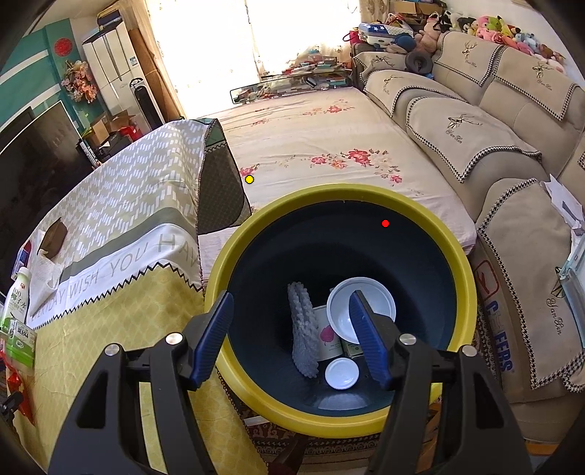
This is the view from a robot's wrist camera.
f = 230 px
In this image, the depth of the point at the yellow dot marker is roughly 1.081 m.
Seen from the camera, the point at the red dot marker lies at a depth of 0.230 m.
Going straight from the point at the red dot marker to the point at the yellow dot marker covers 0.947 m.
